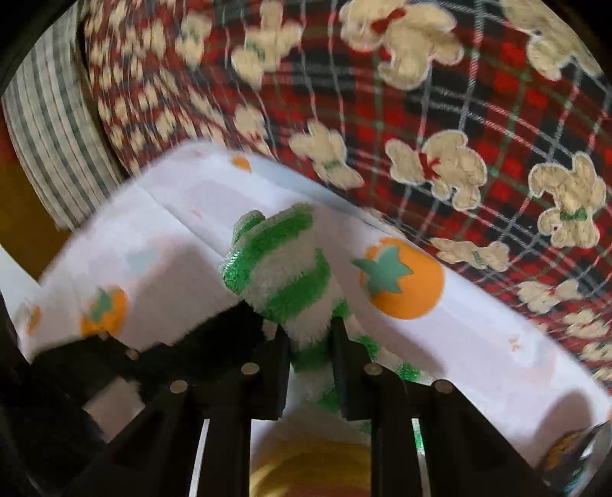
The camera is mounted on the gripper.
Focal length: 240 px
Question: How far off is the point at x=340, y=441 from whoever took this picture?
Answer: 14.6 cm

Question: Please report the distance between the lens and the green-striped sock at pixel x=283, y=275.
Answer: 12.3 cm

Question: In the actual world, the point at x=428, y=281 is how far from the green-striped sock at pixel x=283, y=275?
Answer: 18.0 cm

